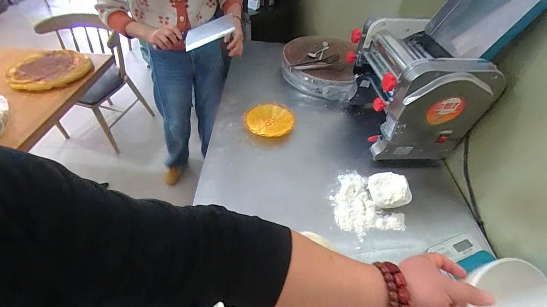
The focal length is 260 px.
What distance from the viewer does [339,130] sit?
1.052 m

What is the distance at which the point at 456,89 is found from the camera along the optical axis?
62.7cm

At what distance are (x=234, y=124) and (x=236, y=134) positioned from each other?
5.5cm

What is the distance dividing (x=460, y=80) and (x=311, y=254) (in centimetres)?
56.1

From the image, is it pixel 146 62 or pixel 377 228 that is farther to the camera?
pixel 146 62

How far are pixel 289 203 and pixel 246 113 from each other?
0.381 meters

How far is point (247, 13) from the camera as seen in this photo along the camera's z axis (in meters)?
1.347

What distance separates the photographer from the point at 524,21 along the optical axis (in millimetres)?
574

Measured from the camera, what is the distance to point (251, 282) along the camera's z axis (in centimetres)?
29.5

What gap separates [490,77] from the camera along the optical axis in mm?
629

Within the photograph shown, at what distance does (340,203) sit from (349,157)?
8.41 inches

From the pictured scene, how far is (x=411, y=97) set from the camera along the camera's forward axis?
2.128ft

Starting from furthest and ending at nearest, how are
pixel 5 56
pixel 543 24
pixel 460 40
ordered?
pixel 5 56 → pixel 460 40 → pixel 543 24

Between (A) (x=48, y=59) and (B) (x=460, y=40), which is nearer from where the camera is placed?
(B) (x=460, y=40)

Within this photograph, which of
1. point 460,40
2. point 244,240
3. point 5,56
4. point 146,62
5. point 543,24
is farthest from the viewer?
point 146,62

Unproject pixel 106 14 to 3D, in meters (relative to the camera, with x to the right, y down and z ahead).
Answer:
(-0.553, -0.462, 0.877)

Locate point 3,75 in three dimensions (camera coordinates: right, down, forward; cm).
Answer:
(-106.0, -30.5, 103.7)

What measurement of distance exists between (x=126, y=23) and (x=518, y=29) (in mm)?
1095

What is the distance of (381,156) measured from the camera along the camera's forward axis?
0.857 m

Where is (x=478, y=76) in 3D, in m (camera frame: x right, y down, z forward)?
(0.479, -0.180, 0.619)

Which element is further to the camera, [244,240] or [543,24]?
[543,24]

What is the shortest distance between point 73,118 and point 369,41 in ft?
5.486

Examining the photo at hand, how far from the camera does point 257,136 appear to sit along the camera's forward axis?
0.924 meters
